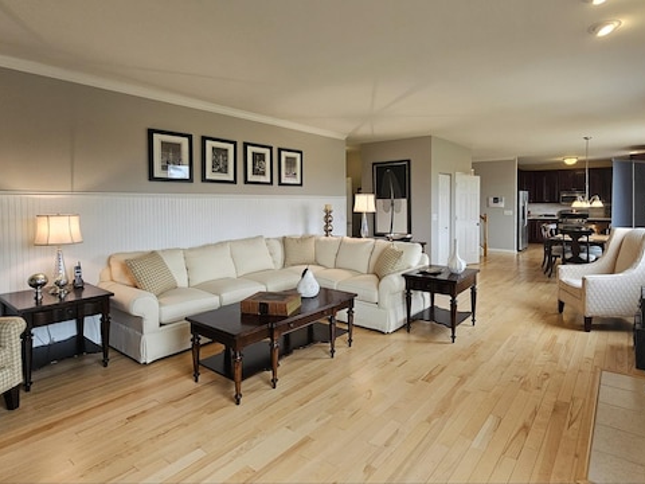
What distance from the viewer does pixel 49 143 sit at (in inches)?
150

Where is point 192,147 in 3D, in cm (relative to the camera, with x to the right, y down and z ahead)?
(-148, -110, 484)

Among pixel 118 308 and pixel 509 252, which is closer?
pixel 118 308

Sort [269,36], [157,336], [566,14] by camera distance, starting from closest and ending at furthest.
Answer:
[566,14], [269,36], [157,336]

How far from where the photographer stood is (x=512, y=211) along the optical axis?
9950 mm

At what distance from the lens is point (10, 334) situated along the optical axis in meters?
2.72

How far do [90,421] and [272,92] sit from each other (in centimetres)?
335

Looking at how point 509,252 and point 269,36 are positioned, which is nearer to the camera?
point 269,36

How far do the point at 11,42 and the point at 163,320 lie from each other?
2.38 metres

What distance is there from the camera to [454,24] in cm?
268

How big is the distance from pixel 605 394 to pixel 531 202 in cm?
1074

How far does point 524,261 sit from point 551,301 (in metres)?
3.86

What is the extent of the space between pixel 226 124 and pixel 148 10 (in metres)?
2.49

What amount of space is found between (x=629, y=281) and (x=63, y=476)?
15.1 ft

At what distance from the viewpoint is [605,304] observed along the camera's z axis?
374cm

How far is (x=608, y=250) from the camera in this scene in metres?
4.44

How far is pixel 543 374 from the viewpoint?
295cm

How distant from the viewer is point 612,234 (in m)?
4.51

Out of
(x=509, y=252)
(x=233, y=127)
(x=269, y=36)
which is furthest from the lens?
(x=509, y=252)

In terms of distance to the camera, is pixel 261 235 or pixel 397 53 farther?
pixel 261 235

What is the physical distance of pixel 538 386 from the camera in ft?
9.07

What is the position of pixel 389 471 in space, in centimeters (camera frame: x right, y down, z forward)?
(34, 115, 199)

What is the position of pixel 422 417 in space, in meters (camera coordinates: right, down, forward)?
(0.63, 1.09, 2.45)
